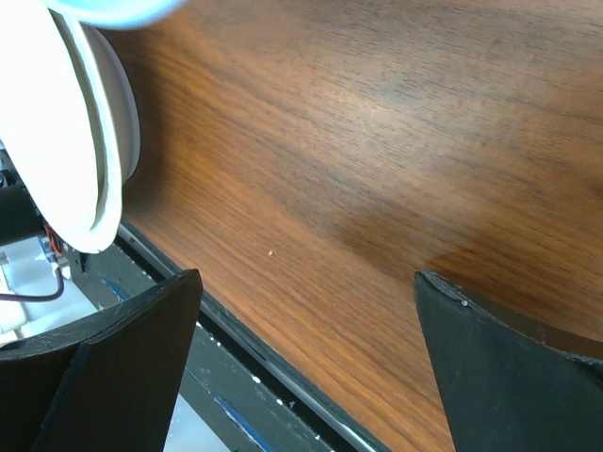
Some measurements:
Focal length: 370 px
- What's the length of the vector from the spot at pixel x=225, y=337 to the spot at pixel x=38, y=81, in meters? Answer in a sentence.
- The actual distance between the spot at pixel x=225, y=337 and the spot at pixel x=38, y=81 is close to 0.225 meters.
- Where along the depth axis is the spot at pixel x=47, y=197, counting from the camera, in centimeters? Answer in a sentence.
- The range from the camera to the spot at pixel x=47, y=197 is 30.0 centimeters.
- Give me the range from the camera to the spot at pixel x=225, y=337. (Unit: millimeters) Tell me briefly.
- The depth of the spot at pixel x=225, y=337 is 282 millimeters.
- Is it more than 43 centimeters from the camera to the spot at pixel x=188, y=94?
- no
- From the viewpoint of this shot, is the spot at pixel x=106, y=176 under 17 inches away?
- yes
